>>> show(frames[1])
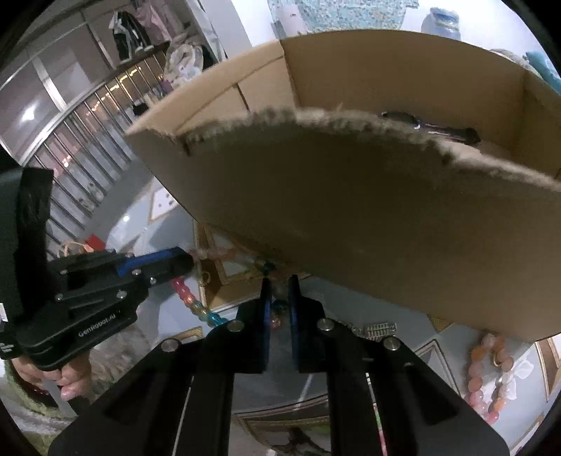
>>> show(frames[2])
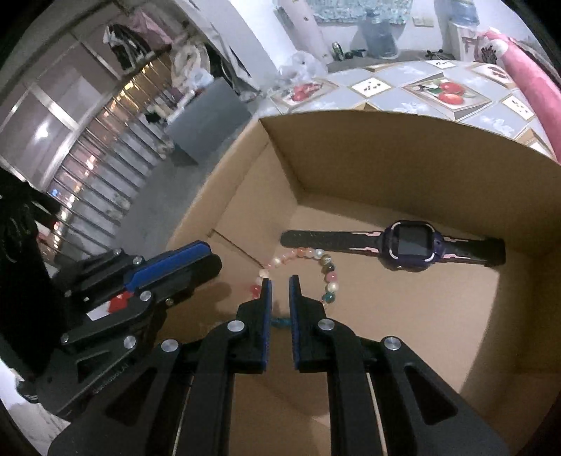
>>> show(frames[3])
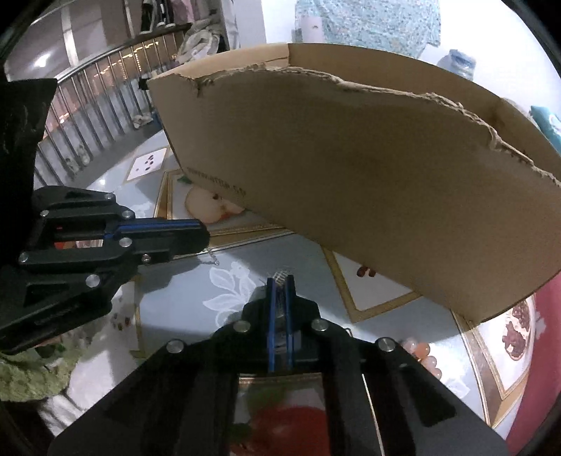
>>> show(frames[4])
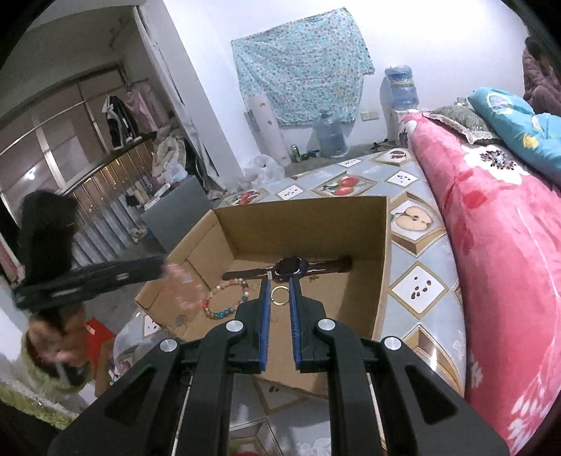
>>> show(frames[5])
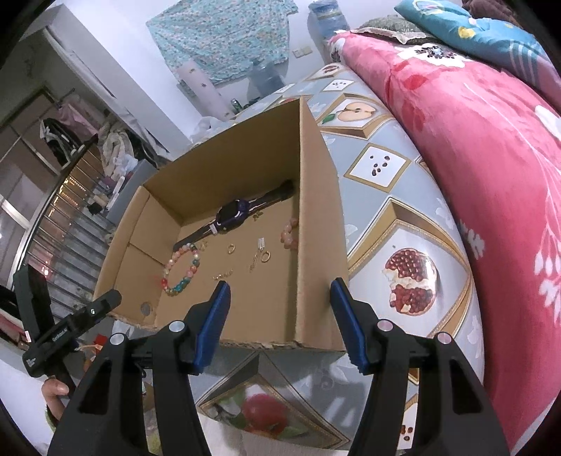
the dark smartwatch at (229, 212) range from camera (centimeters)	30.2
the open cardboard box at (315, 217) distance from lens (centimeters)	13.4
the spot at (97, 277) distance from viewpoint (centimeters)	172.3
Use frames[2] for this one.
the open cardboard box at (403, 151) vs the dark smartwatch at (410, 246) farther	dark smartwatch
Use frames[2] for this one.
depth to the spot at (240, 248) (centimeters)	19.7
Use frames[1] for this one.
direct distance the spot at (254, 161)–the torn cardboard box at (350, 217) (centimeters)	3.4
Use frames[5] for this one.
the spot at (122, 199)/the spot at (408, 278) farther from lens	spot at (122, 199)
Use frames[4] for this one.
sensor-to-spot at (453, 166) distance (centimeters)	34.1
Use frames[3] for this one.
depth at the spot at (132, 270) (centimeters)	8.6
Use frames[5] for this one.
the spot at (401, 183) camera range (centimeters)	21.1
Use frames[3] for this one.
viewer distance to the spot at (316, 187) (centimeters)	10.7
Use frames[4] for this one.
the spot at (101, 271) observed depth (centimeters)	12.4
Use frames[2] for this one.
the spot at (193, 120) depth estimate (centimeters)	121.0
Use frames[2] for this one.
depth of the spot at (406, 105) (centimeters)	24.5
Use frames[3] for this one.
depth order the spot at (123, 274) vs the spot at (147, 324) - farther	spot at (147, 324)
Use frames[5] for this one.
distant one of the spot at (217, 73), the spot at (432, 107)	spot at (217, 73)
